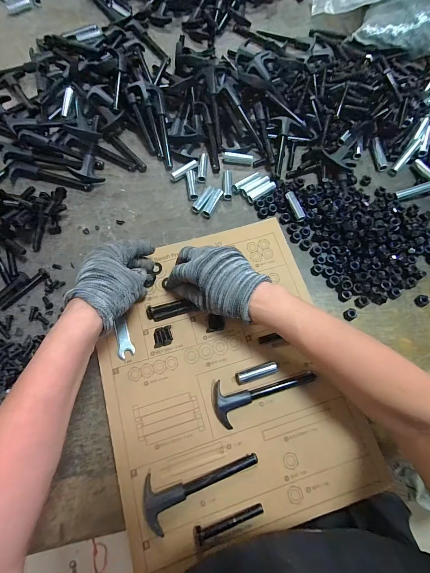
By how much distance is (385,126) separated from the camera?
1.626 ft

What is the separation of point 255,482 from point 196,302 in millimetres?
220

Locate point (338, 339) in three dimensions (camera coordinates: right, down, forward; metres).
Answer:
(0.126, 0.055, 0.284)

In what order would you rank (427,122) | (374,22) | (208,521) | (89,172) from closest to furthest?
(208,521) < (89,172) < (427,122) < (374,22)

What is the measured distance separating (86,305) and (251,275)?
0.592 ft

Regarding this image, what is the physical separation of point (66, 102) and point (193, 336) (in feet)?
1.605

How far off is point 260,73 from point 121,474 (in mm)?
646

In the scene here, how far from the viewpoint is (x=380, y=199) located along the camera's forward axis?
1.530 feet

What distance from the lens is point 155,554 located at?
29.2cm

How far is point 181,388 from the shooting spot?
35.3 cm

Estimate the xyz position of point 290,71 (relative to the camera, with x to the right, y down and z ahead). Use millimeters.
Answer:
(148, -421, 544)

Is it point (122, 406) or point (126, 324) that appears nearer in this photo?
point (122, 406)

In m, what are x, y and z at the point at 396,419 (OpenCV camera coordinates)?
(0.173, 0.127, 0.265)

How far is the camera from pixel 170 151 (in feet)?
1.582

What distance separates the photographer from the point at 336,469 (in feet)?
1.072

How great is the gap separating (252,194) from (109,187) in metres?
0.241

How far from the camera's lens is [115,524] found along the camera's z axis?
0.316m

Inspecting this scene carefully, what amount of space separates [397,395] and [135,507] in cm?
29.6

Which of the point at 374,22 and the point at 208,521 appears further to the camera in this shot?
the point at 374,22

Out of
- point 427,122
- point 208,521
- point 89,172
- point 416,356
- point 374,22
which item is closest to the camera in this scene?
point 208,521

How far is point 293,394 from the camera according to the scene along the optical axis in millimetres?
354

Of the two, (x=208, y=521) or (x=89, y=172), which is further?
(x=89, y=172)

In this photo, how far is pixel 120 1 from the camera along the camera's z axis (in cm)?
64.6
